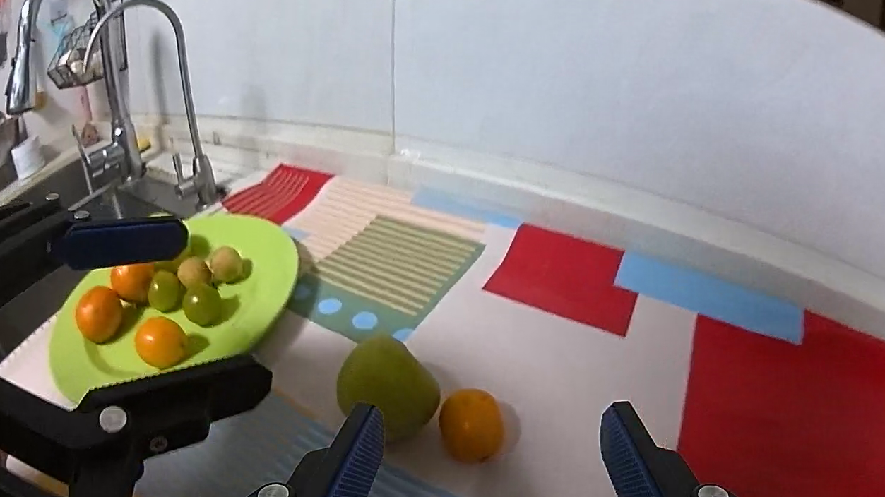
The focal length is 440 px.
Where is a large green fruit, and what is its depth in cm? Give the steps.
Pixel: (381, 374)
Edges: (344, 361), (433, 415)
Apparent size = sqrt((433 - 344)**2 + (415 - 361)**2) = 104 px
Actual size ~ 4.8 cm
Depth = focal length * actual size / apparent size = 440 * 4.8 / 104 = 20.3 cm
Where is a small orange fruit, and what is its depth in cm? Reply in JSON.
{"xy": [162, 342], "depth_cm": 20.5}
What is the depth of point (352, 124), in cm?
41.0
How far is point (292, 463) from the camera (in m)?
0.188
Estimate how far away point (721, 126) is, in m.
0.271
